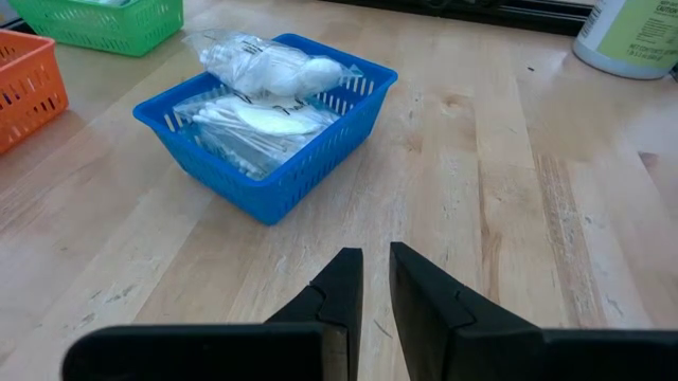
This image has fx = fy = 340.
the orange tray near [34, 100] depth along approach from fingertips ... 18 cm
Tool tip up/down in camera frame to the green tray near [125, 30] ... up
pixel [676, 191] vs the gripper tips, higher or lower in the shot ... higher
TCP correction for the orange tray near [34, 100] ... left: 25 cm, up: 3 cm
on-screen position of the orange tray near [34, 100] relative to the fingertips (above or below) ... above
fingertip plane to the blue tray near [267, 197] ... 8 cm
